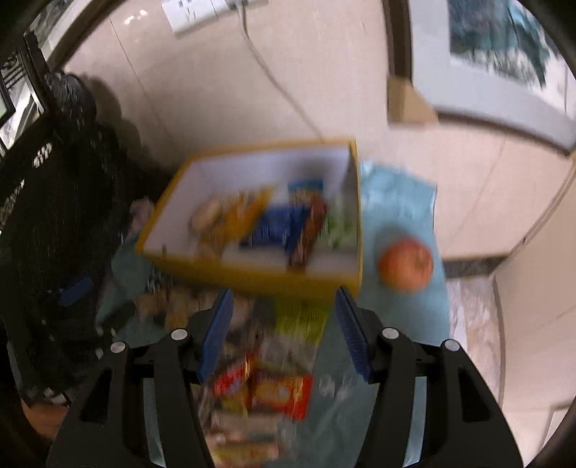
(1) Guess how far the spot at (103, 208) is from the lens. I need it in centimetres. Just the number.
Solution: 42
(2) Distance between the spot at (275, 323) and the orange fruit @ (404, 264) please
I need it in centimetres. Just the number.
Solution: 18
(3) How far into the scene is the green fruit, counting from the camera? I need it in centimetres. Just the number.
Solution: can't see any green fruit
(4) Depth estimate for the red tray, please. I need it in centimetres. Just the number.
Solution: not in this picture
(5) Find the teal cloth. Give the pixel, then the depth in centimetres.
Solution: (396, 201), 36 cm
